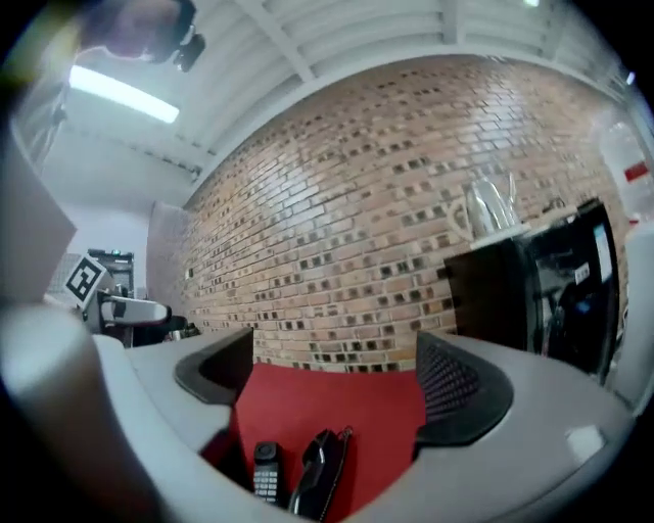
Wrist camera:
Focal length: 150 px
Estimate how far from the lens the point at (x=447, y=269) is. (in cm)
49.6 cm.
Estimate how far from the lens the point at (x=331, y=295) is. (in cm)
71.1 cm.
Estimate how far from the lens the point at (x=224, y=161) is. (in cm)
126.3 cm.
